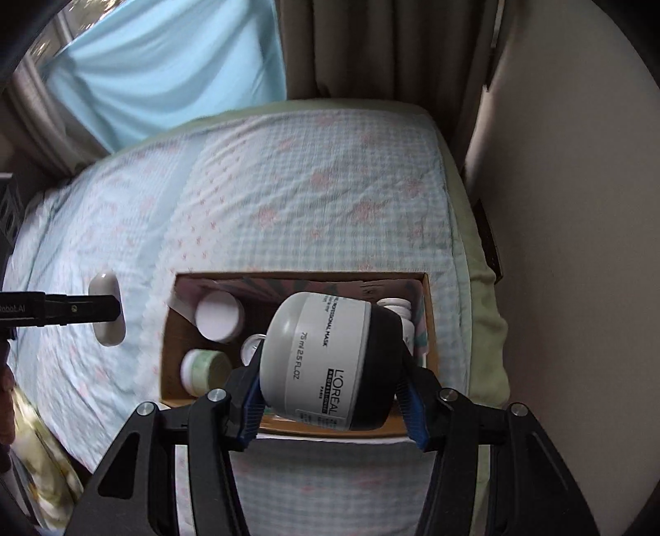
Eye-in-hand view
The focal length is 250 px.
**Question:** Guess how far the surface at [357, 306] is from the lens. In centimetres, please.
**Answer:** Depth: 9.1 centimetres.

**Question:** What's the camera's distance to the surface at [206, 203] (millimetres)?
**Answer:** That's 457 millimetres.

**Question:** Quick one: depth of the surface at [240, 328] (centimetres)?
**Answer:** Roughly 31.1 centimetres from the viewpoint.

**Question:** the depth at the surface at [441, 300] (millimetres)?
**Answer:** It's 340 millimetres away.

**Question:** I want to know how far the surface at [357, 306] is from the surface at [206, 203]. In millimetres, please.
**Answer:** It comes to 483 millimetres.

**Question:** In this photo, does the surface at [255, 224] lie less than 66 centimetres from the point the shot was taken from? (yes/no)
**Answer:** Yes

